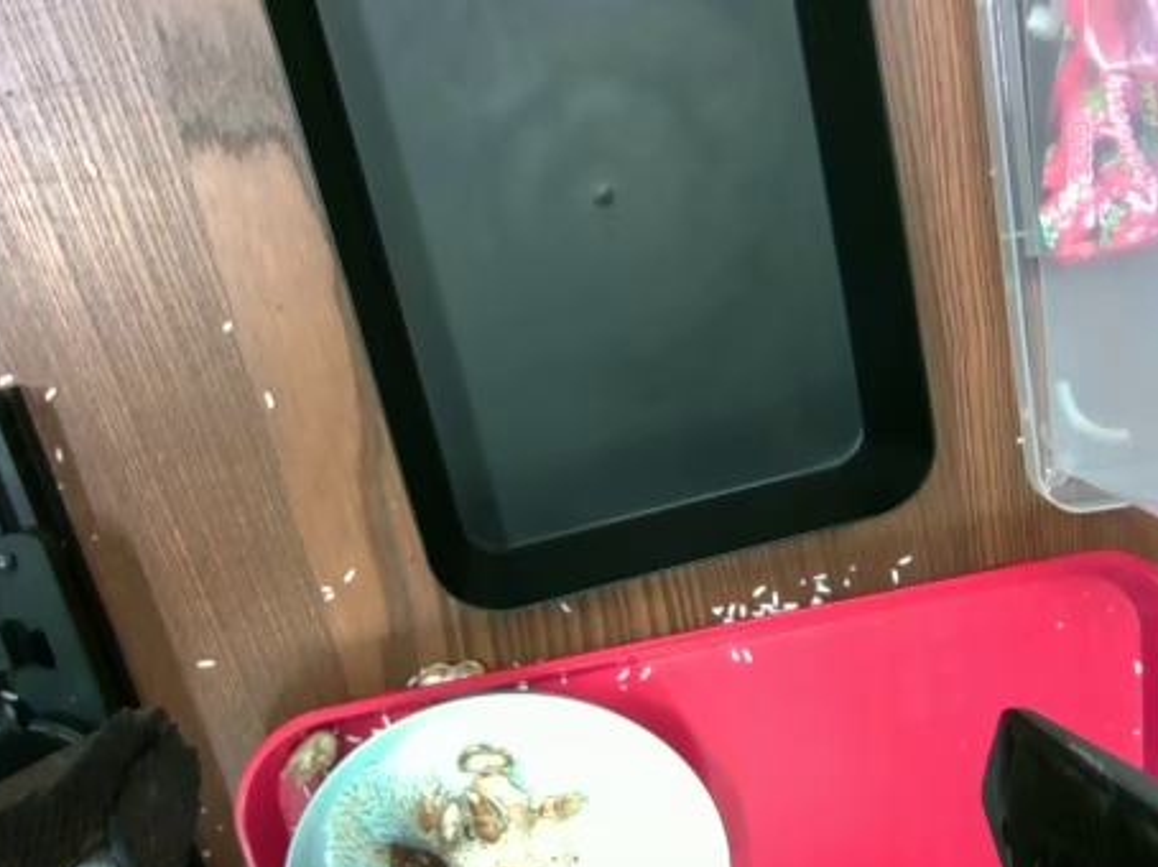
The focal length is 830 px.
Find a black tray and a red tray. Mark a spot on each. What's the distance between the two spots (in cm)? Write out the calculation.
Black tray: pixel (603, 164), depth ≈ 30.8 cm
Red tray: pixel (825, 705), depth ≈ 36.1 cm
Offset across the image ≈ 23.8 cm
Depth offset = 36.1 − 30.8 = 5.3 cm
Total distance = √(offset across the image² + depth offset²) = √(23.8² + 5.3²) = 24.4 cm
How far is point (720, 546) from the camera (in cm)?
33.6
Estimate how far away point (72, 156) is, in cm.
29.4
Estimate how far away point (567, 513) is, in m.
0.334
